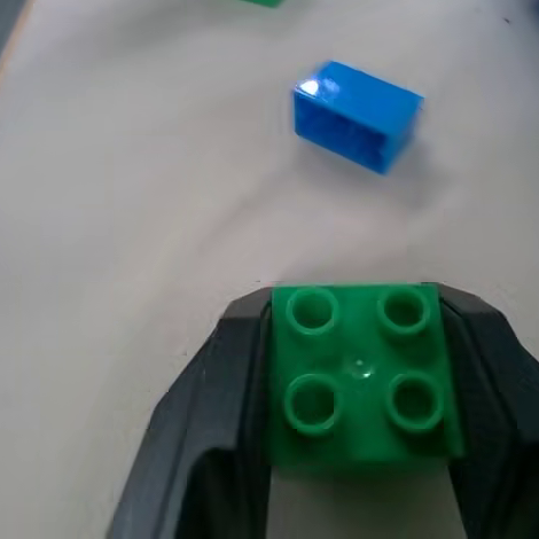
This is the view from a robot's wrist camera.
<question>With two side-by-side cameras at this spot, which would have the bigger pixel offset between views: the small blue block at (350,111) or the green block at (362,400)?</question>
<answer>The green block</answer>
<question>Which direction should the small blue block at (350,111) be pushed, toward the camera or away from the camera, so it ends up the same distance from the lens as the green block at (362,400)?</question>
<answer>Toward the camera</answer>
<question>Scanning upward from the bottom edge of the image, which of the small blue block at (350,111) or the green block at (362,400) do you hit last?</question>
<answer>The small blue block</answer>
